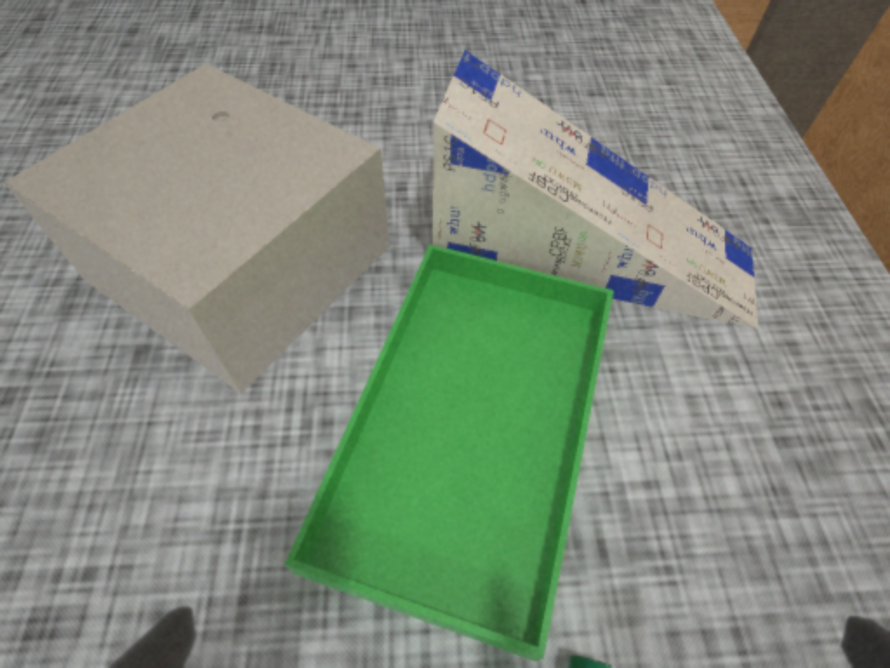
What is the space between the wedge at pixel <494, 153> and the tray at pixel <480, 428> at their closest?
0.5 cm
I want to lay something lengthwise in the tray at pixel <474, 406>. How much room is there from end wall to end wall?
18.0 cm
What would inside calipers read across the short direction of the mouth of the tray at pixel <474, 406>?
10.2 cm
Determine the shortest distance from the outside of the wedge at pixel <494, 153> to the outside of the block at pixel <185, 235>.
3.0 cm
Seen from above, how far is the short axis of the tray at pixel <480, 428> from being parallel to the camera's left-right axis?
16 deg
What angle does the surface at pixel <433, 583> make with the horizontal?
0 deg
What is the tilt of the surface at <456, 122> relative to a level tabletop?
27 deg
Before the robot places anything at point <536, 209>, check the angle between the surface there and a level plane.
90 deg
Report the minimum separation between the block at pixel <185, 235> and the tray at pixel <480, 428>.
3.0 cm
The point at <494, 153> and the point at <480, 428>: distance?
13.7 cm
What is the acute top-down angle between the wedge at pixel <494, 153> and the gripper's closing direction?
14 deg
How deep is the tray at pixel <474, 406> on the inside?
1.8 cm
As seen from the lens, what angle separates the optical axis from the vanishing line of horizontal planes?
56 deg
